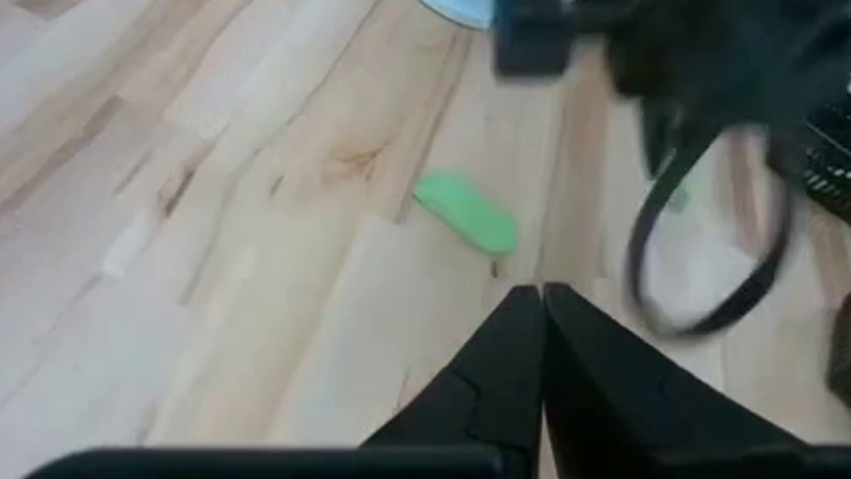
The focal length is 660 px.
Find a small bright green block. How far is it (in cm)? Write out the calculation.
Location: (447, 195)
Opposite edges: (425, 177), (514, 248)
Size in pixels = sqrt((514 - 425)^2 + (248 - 177)^2) = 114 px
Actual size ≈ 6.3 cm
Distance from the camera = focal length * actual size / size in pixels = 660 * 6.3 / 114 = 36.5 cm
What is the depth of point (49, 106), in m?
0.29
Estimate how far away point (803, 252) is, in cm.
48.8
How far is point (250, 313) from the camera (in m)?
0.28
